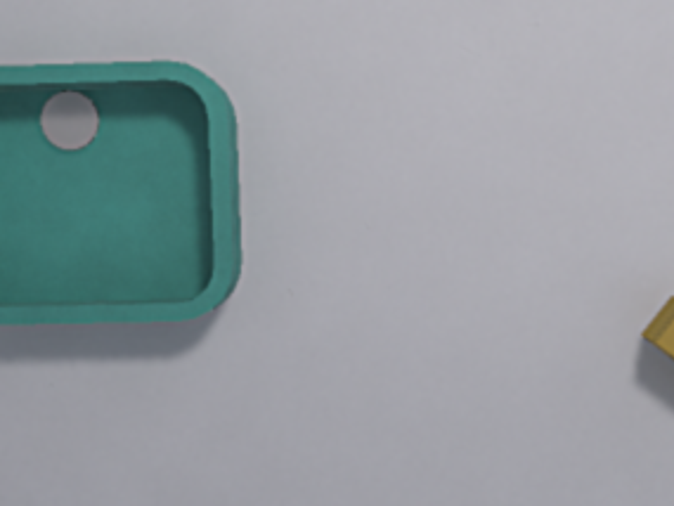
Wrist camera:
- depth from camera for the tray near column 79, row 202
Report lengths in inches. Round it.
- Maybe 17 in.
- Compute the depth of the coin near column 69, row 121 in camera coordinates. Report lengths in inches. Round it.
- About 17 in from the camera.
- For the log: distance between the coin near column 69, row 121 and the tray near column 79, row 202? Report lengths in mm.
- approx 31 mm
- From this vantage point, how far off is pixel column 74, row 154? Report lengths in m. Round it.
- Somewhere near 0.43 m.
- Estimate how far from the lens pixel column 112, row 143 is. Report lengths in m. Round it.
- Somewhere near 0.42 m.
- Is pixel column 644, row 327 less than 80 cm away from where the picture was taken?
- Yes
